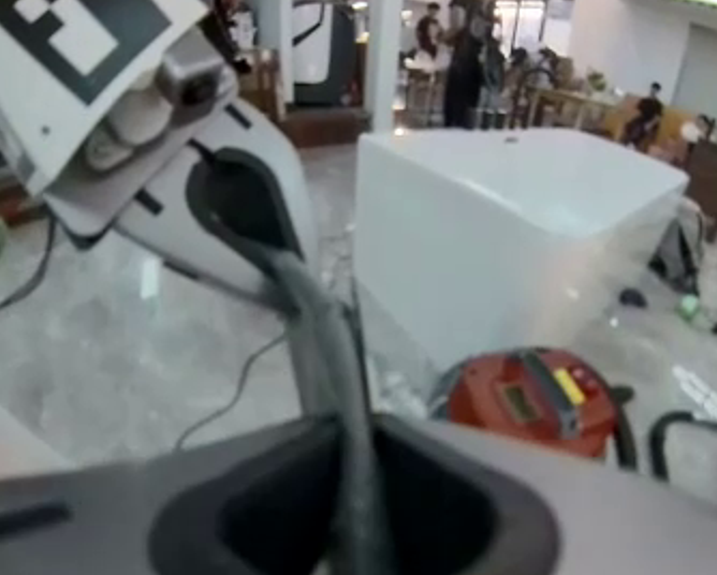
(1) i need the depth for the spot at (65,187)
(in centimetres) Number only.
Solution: 9.3
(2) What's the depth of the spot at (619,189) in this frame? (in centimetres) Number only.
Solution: 78.1
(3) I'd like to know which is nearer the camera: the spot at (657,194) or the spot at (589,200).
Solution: spot at (589,200)
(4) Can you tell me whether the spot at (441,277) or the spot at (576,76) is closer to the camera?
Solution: spot at (441,277)
